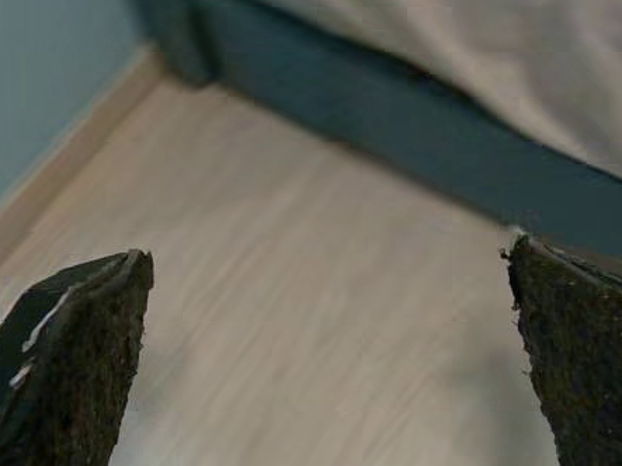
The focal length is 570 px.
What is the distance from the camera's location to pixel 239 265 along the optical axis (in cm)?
76.4

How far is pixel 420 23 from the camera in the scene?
54.9 cm

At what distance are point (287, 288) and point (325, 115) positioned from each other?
0.854 ft

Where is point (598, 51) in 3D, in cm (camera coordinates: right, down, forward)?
(23.2, -14.7, 46.8)

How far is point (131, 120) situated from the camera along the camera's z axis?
2.798ft

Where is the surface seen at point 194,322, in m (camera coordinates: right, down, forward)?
(-0.150, 0.114, 0.732)

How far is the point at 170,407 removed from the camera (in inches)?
26.91

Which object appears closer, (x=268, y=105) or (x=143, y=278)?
(x=143, y=278)

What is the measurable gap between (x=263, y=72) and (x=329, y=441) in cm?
50.4

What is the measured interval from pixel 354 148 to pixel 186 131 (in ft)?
0.823

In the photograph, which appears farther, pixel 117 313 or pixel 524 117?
pixel 524 117

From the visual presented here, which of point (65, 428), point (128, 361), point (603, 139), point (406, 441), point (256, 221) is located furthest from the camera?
point (256, 221)

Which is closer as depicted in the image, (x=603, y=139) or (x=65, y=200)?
(x=603, y=139)

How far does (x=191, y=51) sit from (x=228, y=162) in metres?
0.180

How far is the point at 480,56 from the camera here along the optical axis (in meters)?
0.543

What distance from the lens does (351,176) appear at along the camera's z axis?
80.4 cm

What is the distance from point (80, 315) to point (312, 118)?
793mm

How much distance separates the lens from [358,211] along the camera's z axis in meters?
0.785

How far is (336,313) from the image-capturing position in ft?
2.361

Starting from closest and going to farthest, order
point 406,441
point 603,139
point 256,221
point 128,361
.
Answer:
point 128,361 < point 603,139 < point 406,441 < point 256,221

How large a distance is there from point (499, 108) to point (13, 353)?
0.590 meters

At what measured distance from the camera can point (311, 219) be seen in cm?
78.5

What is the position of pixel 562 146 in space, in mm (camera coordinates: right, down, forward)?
(246, -85, 571)
